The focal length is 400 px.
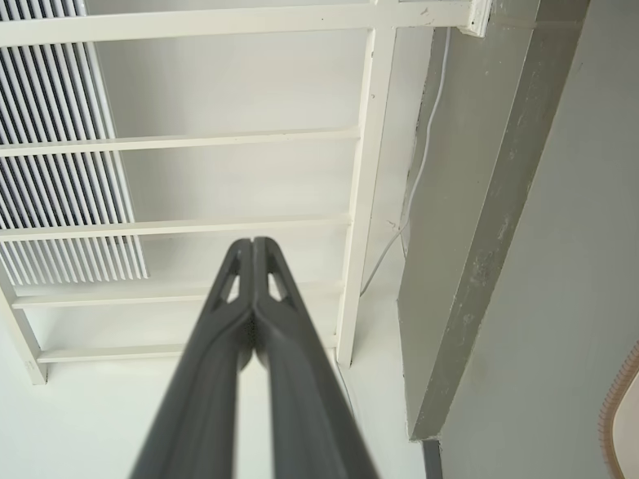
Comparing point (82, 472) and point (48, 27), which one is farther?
point (82, 472)

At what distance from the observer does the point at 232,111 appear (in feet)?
3.086

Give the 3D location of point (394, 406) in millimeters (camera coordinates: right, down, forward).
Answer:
(192, 442, 1139)

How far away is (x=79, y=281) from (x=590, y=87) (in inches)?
43.19

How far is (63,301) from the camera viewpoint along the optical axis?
909 millimetres

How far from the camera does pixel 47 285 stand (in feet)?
3.128

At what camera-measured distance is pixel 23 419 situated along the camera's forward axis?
98.3 centimetres

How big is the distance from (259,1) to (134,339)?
2.929 feet

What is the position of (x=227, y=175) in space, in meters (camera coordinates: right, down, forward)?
(-0.240, -0.170, 1.030)

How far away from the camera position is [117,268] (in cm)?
95.5

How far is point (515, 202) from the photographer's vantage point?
746 millimetres

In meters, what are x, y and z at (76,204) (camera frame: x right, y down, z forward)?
(-0.531, -0.075, 0.798)

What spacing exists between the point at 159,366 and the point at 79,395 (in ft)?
0.775

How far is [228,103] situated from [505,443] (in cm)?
91.6

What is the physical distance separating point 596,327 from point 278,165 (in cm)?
70.3

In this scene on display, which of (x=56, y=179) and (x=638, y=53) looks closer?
(x=638, y=53)

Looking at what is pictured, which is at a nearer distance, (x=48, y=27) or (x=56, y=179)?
(x=48, y=27)

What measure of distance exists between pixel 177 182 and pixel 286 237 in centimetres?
33.8

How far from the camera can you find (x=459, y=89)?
0.783 meters

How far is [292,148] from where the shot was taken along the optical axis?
3.329ft

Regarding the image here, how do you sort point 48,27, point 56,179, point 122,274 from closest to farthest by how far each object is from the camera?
point 48,27 → point 56,179 → point 122,274

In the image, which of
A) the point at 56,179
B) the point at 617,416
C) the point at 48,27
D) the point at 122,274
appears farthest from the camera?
the point at 122,274

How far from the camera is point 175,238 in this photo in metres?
1.103
